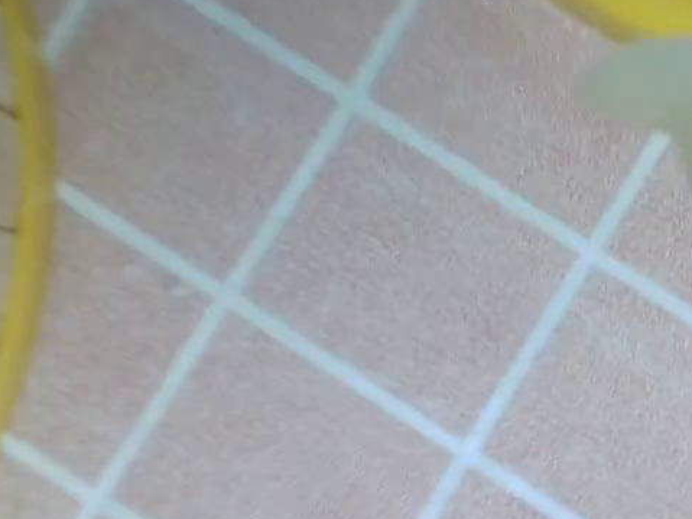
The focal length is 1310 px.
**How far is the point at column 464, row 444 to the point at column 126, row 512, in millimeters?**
57 millimeters or so.

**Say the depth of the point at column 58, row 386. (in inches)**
Its depth is about 8.9 inches.

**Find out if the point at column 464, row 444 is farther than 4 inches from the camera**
yes

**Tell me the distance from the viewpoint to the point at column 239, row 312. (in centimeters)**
Maybe 22.3 centimeters.

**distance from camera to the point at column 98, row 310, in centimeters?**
It's roughly 22.5 centimeters from the lens.

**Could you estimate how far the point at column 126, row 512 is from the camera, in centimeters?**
Looks like 22.4 centimeters.

